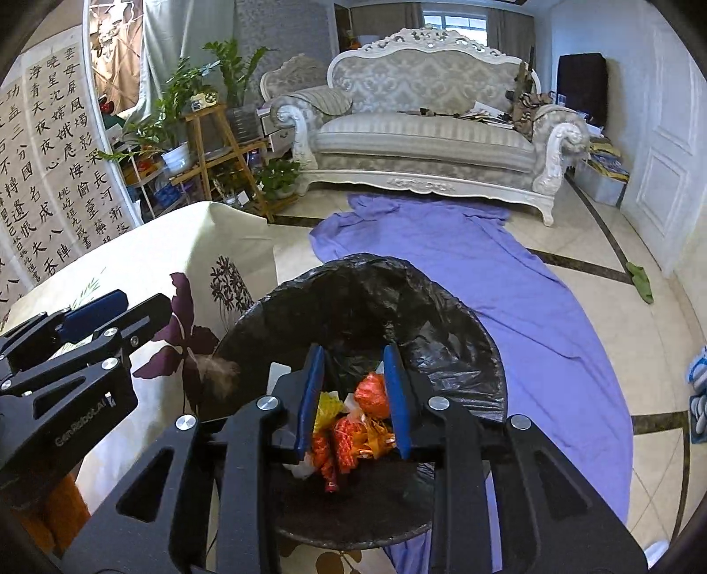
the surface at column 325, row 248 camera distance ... 1.29 meters.
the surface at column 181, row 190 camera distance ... 1.37 meters.
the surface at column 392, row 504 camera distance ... 0.17 meters.
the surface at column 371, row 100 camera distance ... 1.70 meters.
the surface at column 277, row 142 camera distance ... 2.25 meters.
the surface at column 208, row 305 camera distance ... 0.26 meters.
